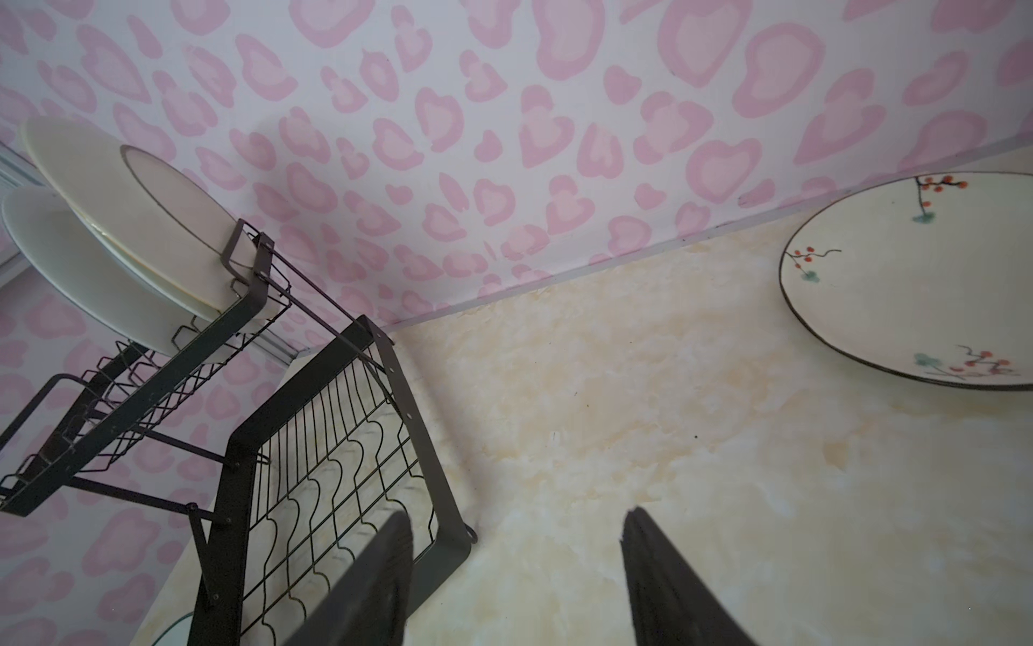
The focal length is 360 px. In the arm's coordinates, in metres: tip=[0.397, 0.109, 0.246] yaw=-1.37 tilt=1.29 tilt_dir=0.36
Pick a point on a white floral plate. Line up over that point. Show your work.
White floral plate: pixel (905, 272)
Spot straight below the gripper: (679, 635)
Error right in the picture ≈ 0.248 m
Error up in the picture ≈ 0.205 m
Picture right, in the arm's axes = (cos(yaw), sin(yaw)) = (cos(-1.37), sin(-1.37)) = (0.199, -0.980)
Picture up, in the arm's axes = (-sin(yaw), cos(yaw)) = (0.980, 0.199)
Move = error right * picture right + error up * picture up = 0.248 * (0.199, -0.980) + 0.205 * (0.980, 0.199) = (0.250, -0.202) m
Goal = tip + move = (0.397, 0.109) + (0.250, -0.202) = (0.647, -0.093) m
Distance to move = sqrt(0.250^2 + (-0.202)^2) = 0.321 m
Lined up already (within 0.02 m)? 0.321 >= 0.02, so no
